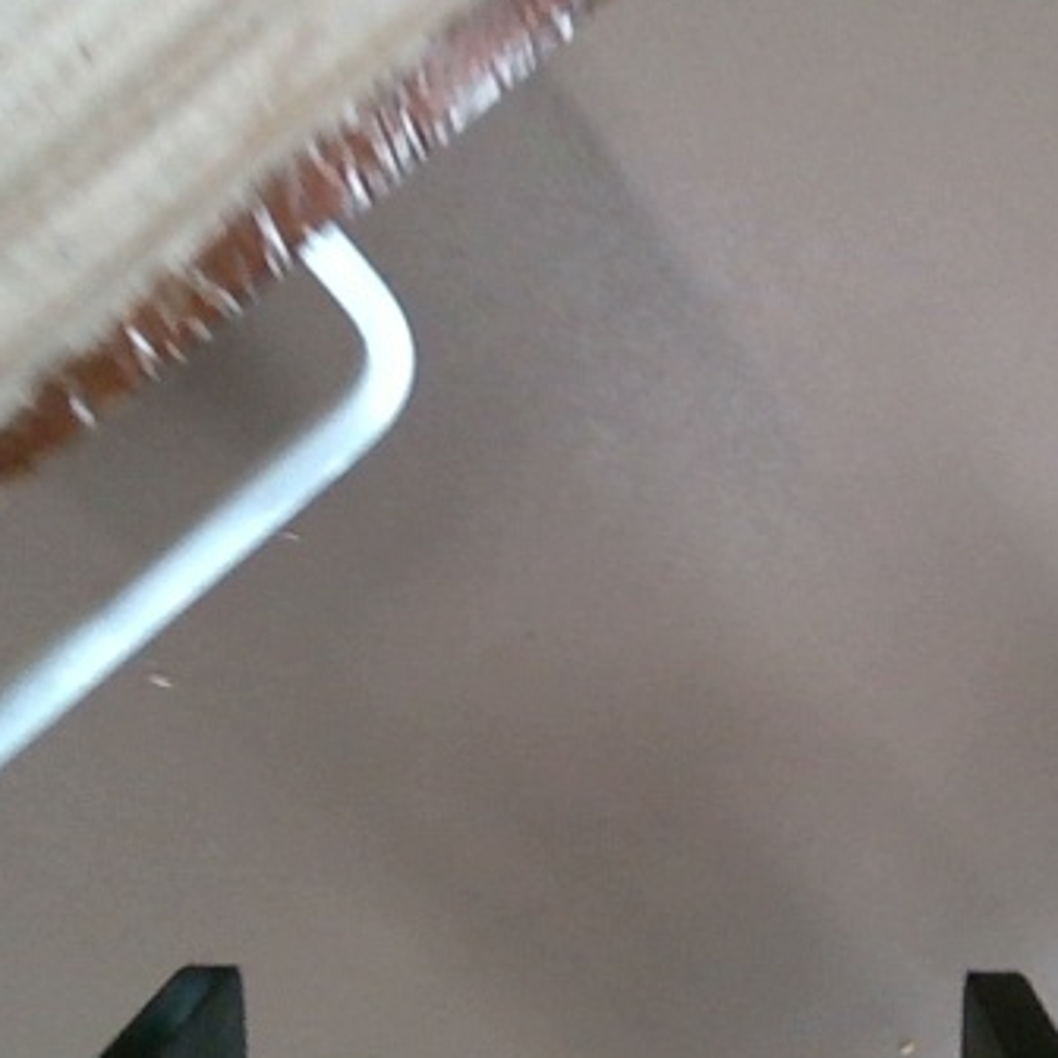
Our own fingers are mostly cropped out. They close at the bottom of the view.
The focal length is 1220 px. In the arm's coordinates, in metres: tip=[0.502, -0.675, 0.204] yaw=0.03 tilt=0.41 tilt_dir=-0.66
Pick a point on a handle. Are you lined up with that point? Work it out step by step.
Handle: at (136, 625)
Spot straight below the gripper: (412, 557)
Offset right in the picture ~ -0.076 m
Offset up in the picture ~ -0.011 m
Picture right, in the arm's axes = (cos(yaw), sin(yaw)) = (cos(0.03), sin(0.03)) = (1.000, 0.030)
Picture up, in the arm's axes = (-sin(yaw), cos(yaw)) = (-0.030, 1.000)
Move = offset right * picture right + offset up * picture up = -0.076 * (1.000, 0.030) + (-0.011) * (-0.030, 1.000) = (-0.076, -0.013) m
Target = tip + move = (0.502, -0.675) + (-0.076, -0.013) = (0.426, -0.688) m
Length of the move = sqrt((-0.076)**2 + (-0.013)**2) = 0.077 m
Lined up (within 0.02 m)? 0.077 >= 0.02, so no
